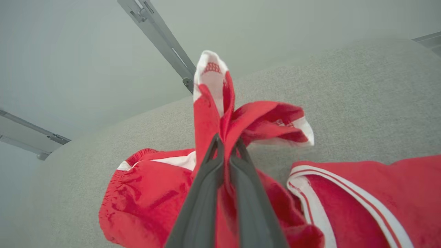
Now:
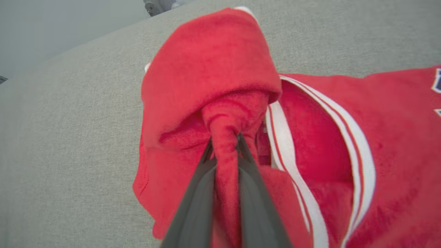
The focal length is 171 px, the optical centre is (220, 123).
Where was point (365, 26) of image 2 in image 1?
[382, 108]
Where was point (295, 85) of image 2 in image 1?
[321, 173]
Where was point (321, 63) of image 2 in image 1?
[344, 144]
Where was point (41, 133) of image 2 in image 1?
[87, 194]
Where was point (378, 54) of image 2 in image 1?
[400, 136]
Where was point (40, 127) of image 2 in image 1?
[87, 187]
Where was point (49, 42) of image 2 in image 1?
[100, 104]
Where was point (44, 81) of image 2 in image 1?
[95, 144]
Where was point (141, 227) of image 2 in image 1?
out of view
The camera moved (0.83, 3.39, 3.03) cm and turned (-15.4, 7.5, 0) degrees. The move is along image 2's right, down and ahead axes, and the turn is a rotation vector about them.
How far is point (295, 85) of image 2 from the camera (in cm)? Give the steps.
Same point in image 1: (321, 173)
Lens distortion: small
Corrected for the turn = (321, 173) rotated by (15.4, -7.5, 0) degrees = (290, 124)
Parallax in y = 124 - 85 = 39 px
Pixels from centre = 124 - 123 = 1 px
Depth = (focal length * move down - pixels from centre * move ahead) / parallax = (171 * 3.39 - 1 * 3.03) / 39 = (579.69 - 3.03) / 39 = 576.66 / 39 = 14.8 cm
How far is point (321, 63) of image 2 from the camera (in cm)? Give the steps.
Same point in image 1: (344, 144)
Lens distortion: small
Corrected for the turn = (344, 144) rotated by (15.4, -7.5, 0) degrees = (313, 98)
Parallax in y = 98 - 63 = 35 px
Pixels from centre = 98 - 123 = -25 px
Depth = (focal length * move down - pixels from centre * move ahead) / parallax = (171 * 3.39 - (-25) * 3.03) / 35 = (579.69 - (-75.75)) / 35 = 655.44 / 35 = 18.7 cm
